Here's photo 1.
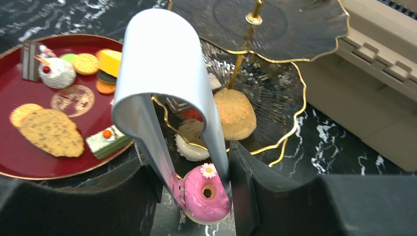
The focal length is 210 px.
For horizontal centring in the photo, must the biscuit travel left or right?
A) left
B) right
B
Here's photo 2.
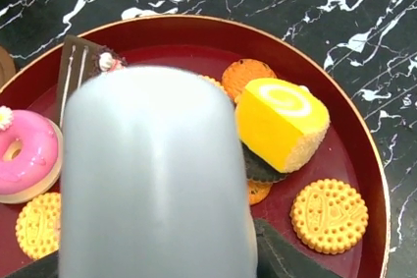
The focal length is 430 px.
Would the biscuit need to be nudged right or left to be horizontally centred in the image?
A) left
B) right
A
